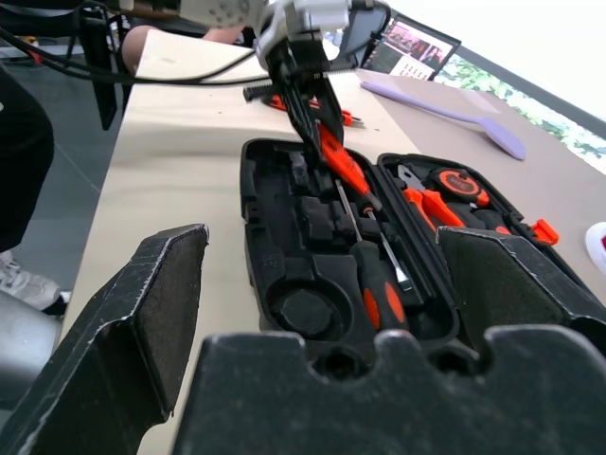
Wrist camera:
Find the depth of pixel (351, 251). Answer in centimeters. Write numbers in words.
Thirty centimetres.
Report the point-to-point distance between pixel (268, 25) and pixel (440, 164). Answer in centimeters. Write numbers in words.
Twenty-six centimetres.
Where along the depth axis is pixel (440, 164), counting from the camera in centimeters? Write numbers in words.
Forty-five centimetres.
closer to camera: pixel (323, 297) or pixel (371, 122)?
Pixel (323, 297).
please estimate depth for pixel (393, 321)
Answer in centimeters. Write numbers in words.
Twenty-five centimetres.
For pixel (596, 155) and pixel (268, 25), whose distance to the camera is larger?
Pixel (596, 155).
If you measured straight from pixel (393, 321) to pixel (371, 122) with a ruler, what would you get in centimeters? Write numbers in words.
Thirty-eight centimetres.
